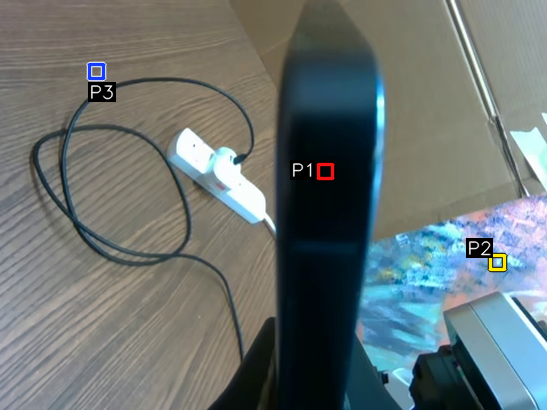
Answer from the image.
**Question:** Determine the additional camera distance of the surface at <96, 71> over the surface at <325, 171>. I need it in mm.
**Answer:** That's about 457 mm.

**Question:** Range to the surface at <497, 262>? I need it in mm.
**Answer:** It's roughly 997 mm from the lens.

